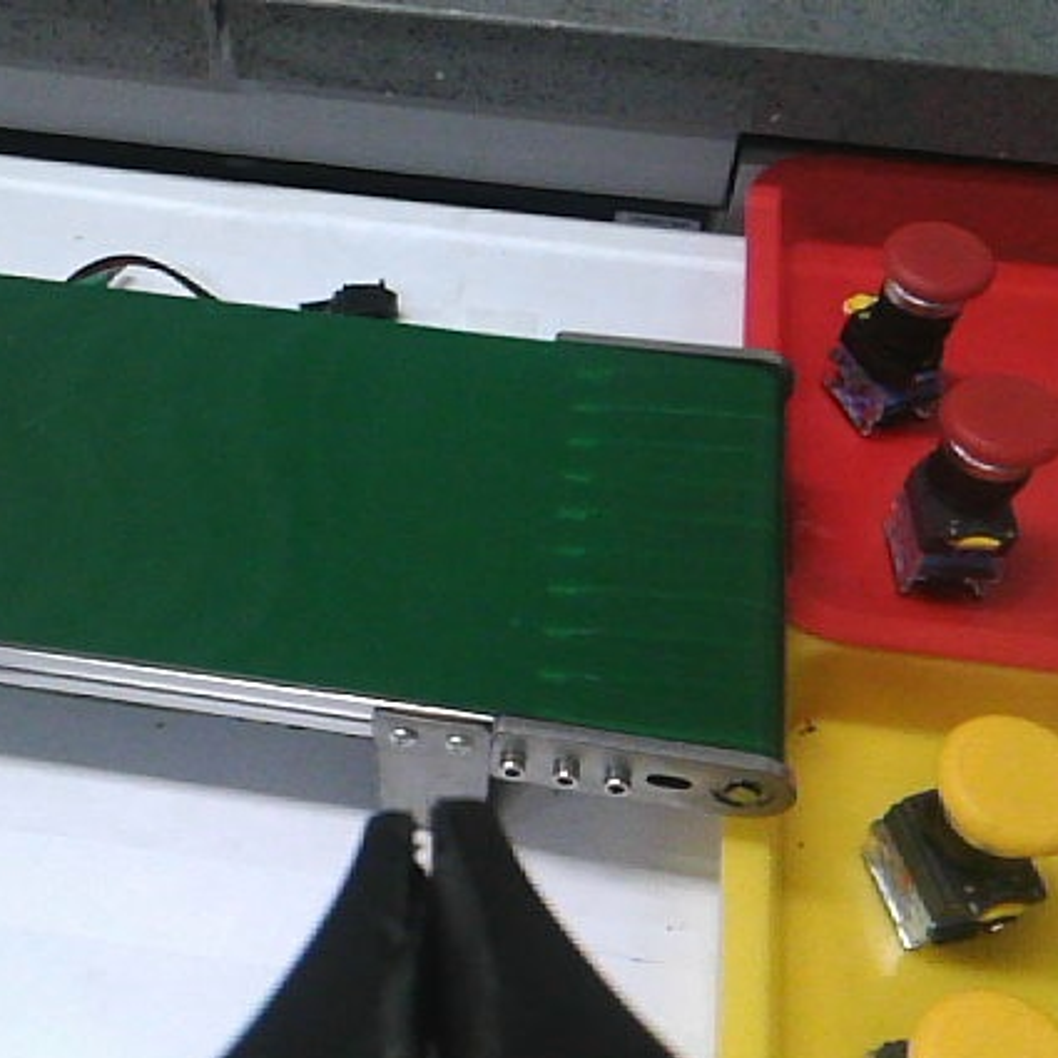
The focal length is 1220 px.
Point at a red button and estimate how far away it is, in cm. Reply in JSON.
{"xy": [937, 262], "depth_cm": 42.1}
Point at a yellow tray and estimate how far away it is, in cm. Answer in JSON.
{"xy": [820, 984], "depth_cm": 35.2}
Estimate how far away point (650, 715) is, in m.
0.327
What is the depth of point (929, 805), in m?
0.334
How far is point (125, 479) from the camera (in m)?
0.379
